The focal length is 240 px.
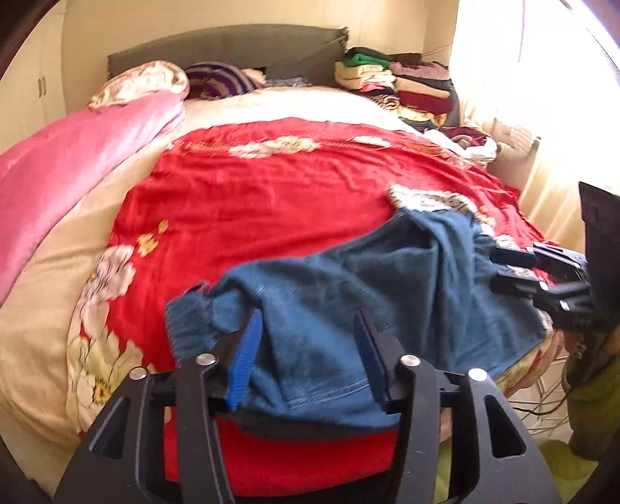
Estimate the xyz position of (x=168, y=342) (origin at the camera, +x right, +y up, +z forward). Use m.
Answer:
(-0.127, -0.080, 0.180)

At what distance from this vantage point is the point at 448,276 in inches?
9.15

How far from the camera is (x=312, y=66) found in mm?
1557

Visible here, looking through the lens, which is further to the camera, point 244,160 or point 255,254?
point 244,160

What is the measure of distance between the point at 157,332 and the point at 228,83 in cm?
150.8

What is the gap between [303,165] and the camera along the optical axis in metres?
0.41

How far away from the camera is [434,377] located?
0.06 meters

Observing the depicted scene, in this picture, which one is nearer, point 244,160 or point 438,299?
point 438,299

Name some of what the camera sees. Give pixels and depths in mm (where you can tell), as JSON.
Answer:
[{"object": "bed", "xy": [47, 349]}, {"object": "gray headboard", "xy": [233, 47]}, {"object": "red floral cover", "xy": [271, 194], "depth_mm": 339}, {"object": "window", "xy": [523, 78]}]

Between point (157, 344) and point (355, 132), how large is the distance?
696mm

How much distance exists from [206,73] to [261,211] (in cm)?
148.2

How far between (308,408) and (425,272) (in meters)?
0.17

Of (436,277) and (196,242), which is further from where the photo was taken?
(196,242)

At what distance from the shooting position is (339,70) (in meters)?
1.57

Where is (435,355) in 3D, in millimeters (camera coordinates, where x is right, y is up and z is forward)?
(124, -97, 192)

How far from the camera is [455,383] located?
6.3 cm

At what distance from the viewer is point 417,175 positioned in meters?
0.47

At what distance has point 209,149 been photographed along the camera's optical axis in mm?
471
